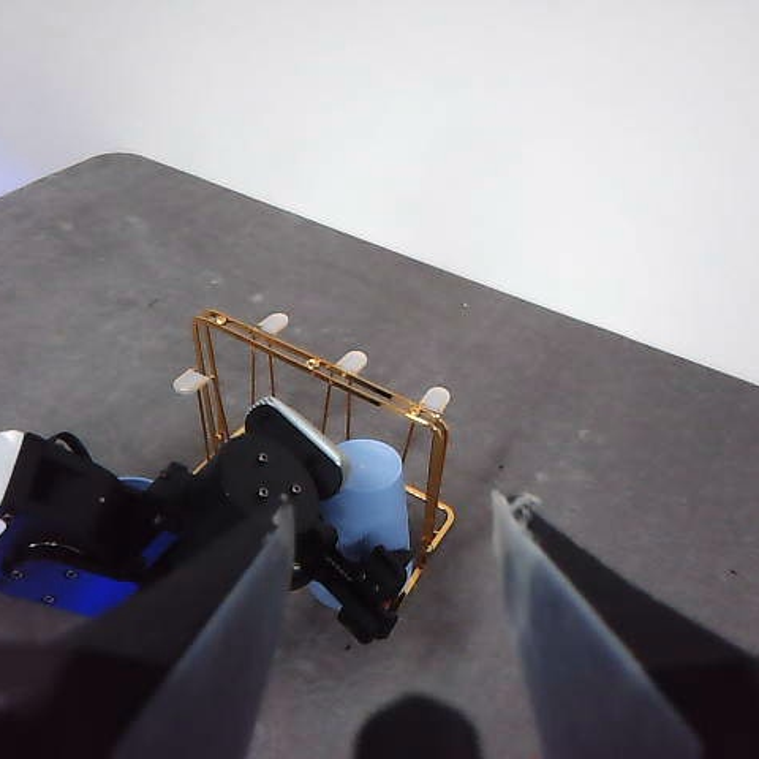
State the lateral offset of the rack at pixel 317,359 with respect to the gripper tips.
left by 0.065 m
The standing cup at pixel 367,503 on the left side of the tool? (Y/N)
Y
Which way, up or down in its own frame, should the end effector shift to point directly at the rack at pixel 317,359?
down
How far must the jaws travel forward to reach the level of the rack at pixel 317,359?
0.378 m
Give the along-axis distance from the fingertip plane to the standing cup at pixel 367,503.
0.305 m
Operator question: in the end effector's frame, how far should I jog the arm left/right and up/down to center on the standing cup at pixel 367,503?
left by 0.027 m and down by 0.177 m
